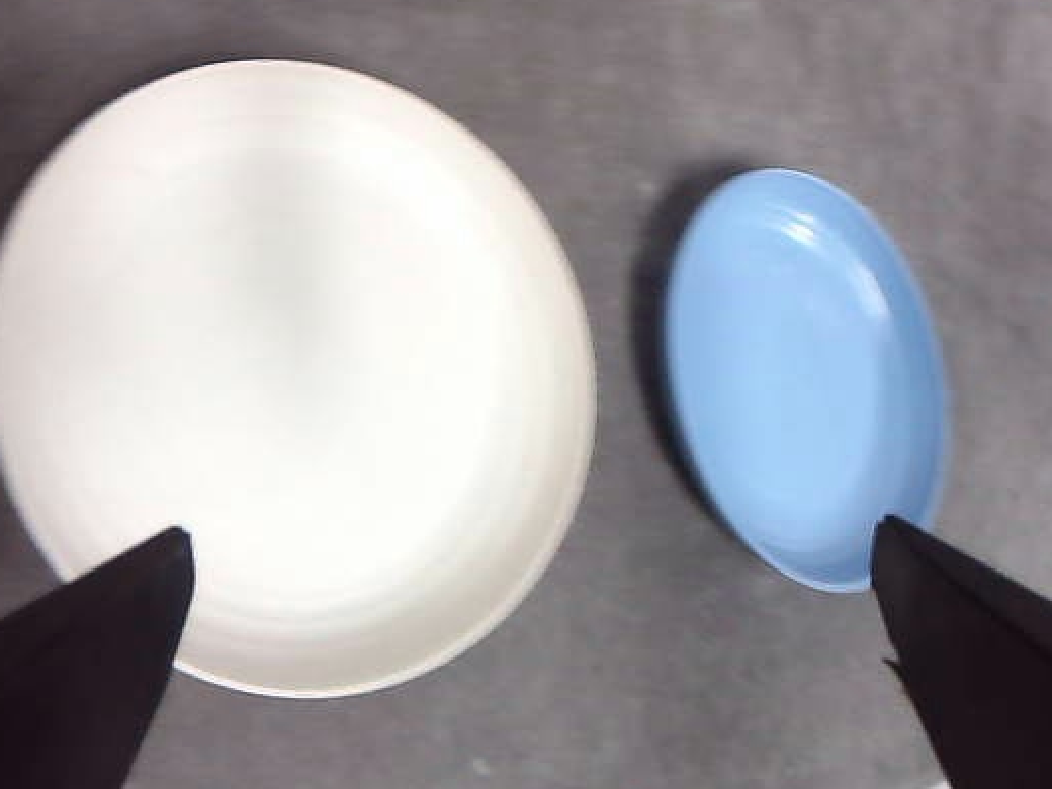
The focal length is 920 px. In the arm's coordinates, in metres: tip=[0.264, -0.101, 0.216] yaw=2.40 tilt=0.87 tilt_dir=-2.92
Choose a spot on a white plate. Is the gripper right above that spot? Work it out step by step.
White plate: at (288, 373)
Going straight down, the gripper lands at: (175, 600)
Error right in the image ≈ 0.026 m
Error up in the image ≈ 0.074 m
Image right, in the arm's axes = (cos(yaw), sin(yaw)) = (cos(2.40), sin(2.40)) = (-0.737, 0.675)
Image up, in the arm's axes = (-sin(yaw), cos(yaw)) = (-0.675, -0.737)
Move = error right × image right + error up × image up = 0.026 × (-0.737, 0.675) + 0.074 × (-0.675, -0.737) = (-0.069, -0.037) m
Target = tip + move = (0.264, -0.101) + (-0.069, -0.037) = (0.195, -0.138) m
Distance to move = √((-0.069)² + (-0.037)²) = 0.078 m
Lined up (within 0.02 m)? 0.078 ≥ 0.02, so no
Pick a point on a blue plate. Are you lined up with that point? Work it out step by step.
Blue plate: at (802, 377)
Going straight down, the gripper lands at: (175, 600)
Error right in the image ≈ 0.281 m
Error up in the image ≈ 0.109 m
Image right, in the arm's axes = (cos(yaw), sin(yaw)) = (cos(2.40), sin(2.40)) = (-0.737, 0.675)
Image up, in the arm's axes = (-sin(yaw), cos(yaw)) = (-0.675, -0.737)
Move = error right × image right + error up × image up = 0.281 × (-0.737, 0.675) + 0.109 × (-0.675, -0.737) = (-0.281, 0.109) m
Target = tip + move = (0.264, -0.101) + (-0.281, 0.109) = (-0.017, 0.008) m
Distance to move = √((-0.281)² + 0.109²) = 0.301 m
Lined up (within 0.02 m)? 0.301 ≥ 0.02, so no
